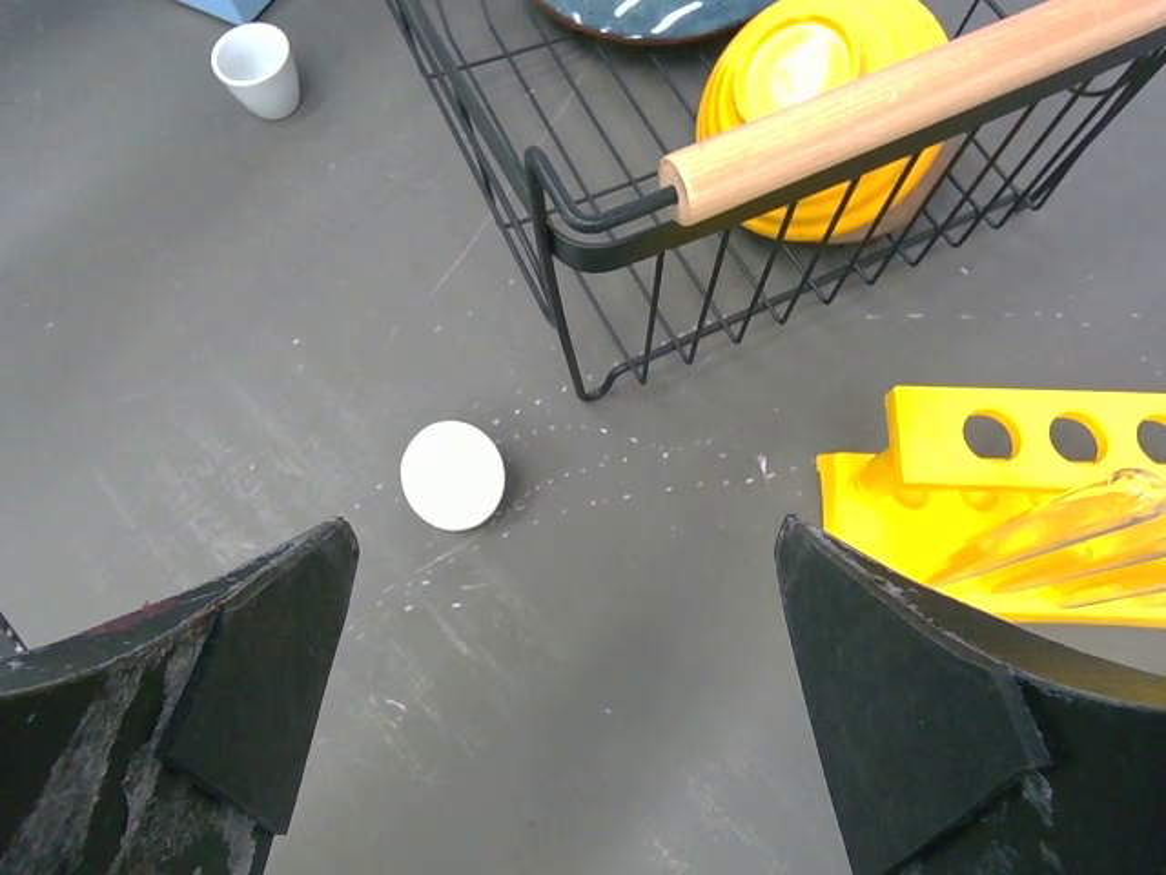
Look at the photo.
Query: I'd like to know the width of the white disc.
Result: 5.1 cm
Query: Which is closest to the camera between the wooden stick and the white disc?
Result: the wooden stick
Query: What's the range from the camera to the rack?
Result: 18.1 cm
